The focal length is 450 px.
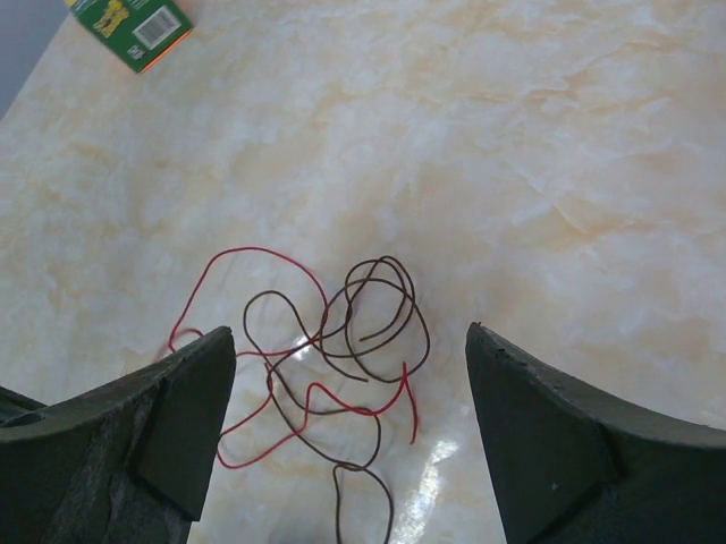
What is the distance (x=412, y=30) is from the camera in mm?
332

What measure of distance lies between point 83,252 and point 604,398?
41.0 cm

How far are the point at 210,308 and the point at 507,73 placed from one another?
0.264m

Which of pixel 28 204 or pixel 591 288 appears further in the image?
pixel 28 204

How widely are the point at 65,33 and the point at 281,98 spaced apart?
31.0 cm

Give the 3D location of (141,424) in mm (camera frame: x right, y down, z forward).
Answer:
(-41, 28, 82)

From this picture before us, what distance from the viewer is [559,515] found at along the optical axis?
82 millimetres

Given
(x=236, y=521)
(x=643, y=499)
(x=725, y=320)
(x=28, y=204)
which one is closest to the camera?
(x=643, y=499)

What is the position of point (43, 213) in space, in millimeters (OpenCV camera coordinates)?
(-296, -58, 407)

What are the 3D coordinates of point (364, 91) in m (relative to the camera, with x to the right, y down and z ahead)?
(0.001, -0.138, 0.331)

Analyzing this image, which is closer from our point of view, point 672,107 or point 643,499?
point 643,499

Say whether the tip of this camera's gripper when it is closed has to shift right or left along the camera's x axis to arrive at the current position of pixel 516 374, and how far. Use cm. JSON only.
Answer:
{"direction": "right", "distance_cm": 4.0}

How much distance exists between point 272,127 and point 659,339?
296 mm

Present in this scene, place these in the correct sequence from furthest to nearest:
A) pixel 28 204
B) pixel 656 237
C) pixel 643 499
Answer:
pixel 28 204
pixel 656 237
pixel 643 499

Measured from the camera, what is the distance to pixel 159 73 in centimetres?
41.0

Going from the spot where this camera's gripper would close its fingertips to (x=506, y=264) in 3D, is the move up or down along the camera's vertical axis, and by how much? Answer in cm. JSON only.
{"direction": "up", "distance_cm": 2.7}

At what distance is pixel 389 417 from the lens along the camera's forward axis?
26.1 cm

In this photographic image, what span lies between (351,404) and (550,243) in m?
0.153

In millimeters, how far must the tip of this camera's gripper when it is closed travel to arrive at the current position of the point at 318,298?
149

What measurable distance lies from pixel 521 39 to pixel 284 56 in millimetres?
186

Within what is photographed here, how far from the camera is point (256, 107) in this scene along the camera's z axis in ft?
1.182

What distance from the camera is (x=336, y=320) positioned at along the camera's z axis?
0.945ft

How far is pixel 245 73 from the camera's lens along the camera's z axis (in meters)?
0.375

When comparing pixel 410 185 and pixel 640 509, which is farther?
pixel 410 185

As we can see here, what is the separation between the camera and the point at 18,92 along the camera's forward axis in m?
0.485

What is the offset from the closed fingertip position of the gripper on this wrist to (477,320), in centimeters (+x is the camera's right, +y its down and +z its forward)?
(7.0, 0.6, 11.1)

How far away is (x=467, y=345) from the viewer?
0.149m
